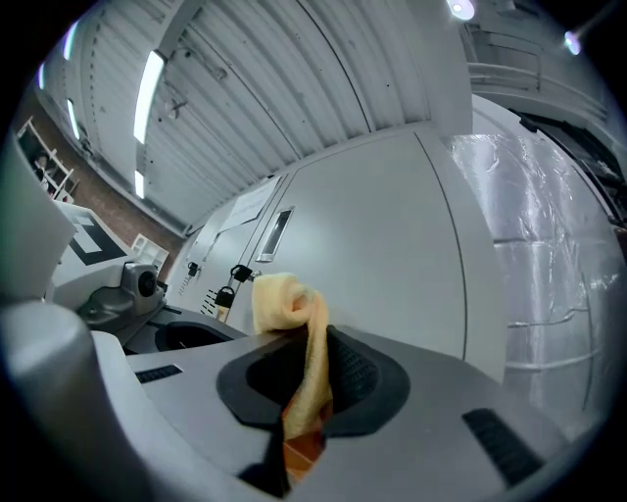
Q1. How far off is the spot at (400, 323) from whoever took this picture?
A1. 0.091 m.

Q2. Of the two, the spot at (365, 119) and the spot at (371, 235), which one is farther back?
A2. The spot at (365, 119).

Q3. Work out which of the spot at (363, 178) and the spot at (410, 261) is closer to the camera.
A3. The spot at (410, 261).

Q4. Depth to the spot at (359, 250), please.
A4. 0.139 m.

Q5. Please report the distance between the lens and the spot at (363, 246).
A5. 0.138 m.

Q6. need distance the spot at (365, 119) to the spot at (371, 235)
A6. 1.347 m.

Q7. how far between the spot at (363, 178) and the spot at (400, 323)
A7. 0.182 m.

